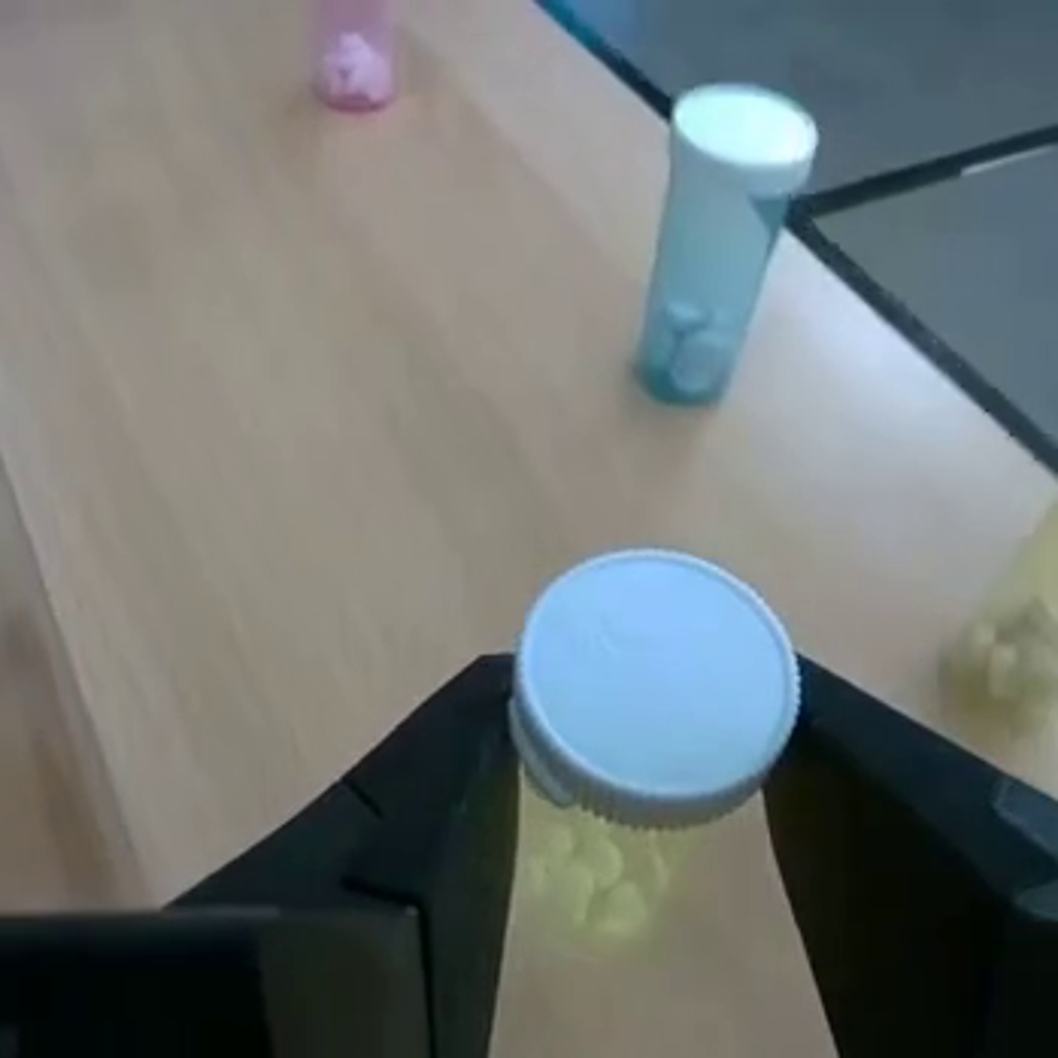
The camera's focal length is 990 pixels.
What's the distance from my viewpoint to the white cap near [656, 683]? That's 9cm.
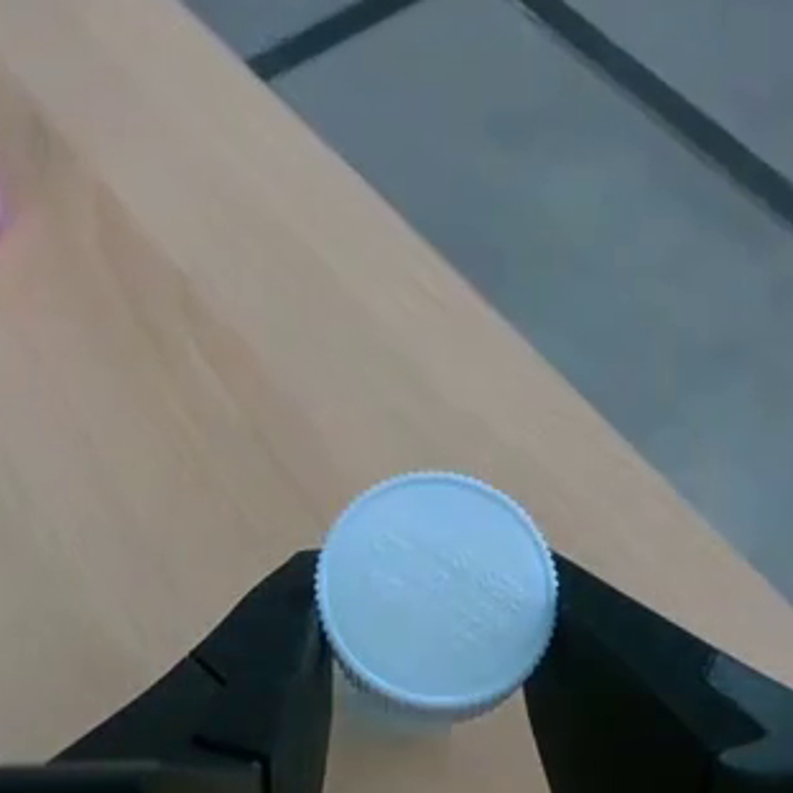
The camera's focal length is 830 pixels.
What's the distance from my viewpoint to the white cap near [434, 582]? That's 9cm.
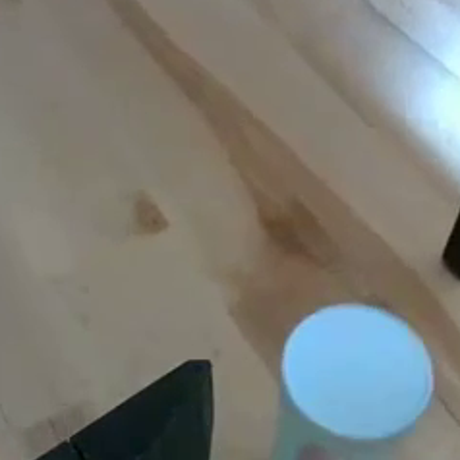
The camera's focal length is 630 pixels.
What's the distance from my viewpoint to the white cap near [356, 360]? That's 11cm.
